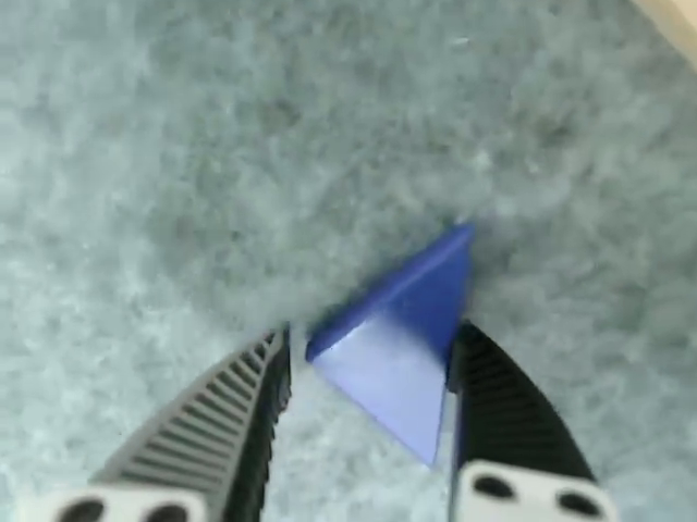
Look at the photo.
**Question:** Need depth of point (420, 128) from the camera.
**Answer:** 10.0 cm.

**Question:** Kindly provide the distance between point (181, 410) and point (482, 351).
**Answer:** 6.2 cm.

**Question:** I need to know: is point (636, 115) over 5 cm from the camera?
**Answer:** Yes.

